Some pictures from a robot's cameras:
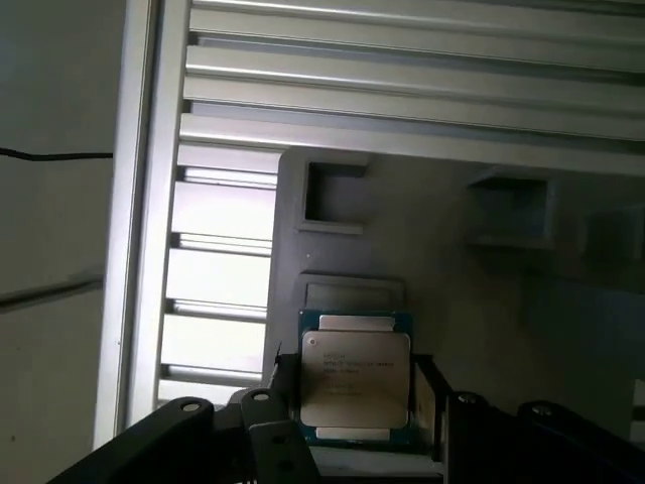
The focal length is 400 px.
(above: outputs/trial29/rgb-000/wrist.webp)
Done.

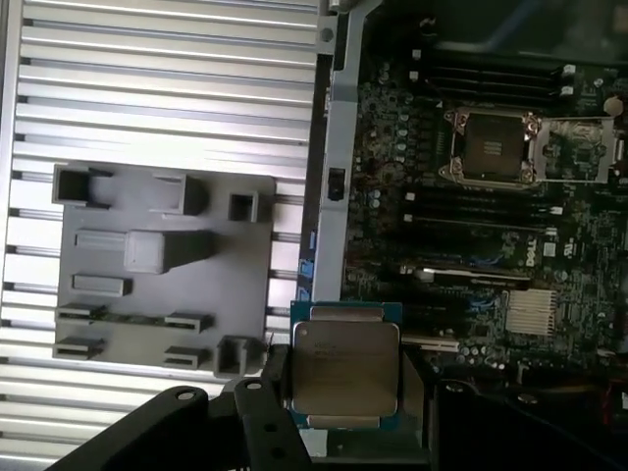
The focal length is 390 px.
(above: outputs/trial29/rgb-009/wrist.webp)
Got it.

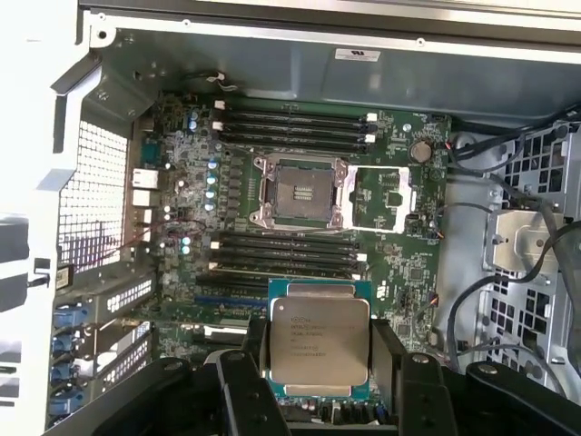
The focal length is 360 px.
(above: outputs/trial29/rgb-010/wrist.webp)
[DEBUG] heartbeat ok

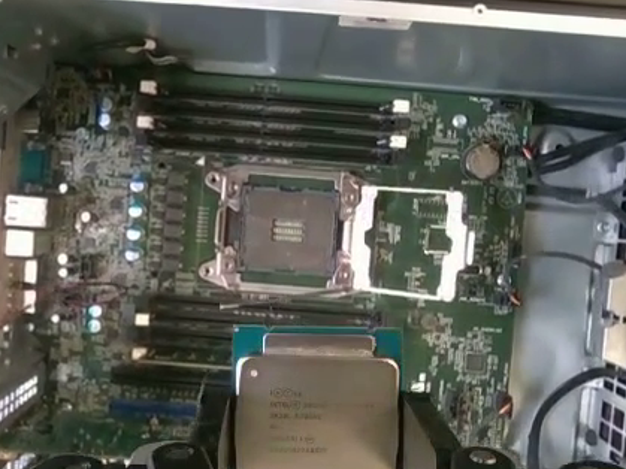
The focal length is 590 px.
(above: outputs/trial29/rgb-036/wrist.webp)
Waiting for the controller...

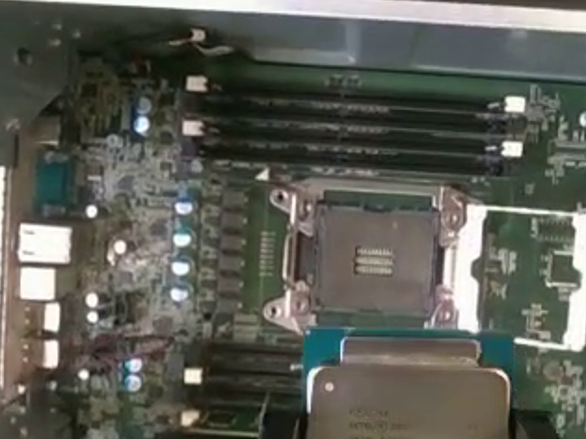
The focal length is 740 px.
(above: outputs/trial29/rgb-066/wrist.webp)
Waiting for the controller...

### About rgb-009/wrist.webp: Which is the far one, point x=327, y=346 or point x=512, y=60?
point x=512, y=60

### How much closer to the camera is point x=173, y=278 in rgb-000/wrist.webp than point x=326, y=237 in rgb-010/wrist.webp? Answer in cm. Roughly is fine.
12 cm

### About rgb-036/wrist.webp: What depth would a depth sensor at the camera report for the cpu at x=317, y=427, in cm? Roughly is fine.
16 cm

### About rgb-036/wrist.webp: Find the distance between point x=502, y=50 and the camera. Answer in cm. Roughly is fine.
27 cm

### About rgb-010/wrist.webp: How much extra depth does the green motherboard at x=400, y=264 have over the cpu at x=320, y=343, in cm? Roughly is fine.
21 cm

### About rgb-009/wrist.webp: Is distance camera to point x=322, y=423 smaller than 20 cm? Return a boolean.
true

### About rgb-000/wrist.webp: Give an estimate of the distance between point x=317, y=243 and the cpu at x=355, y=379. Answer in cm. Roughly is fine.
9 cm

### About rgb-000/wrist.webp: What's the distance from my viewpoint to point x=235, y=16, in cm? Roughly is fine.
23 cm

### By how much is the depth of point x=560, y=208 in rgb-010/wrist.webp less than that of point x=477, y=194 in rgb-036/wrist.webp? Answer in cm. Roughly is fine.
8 cm

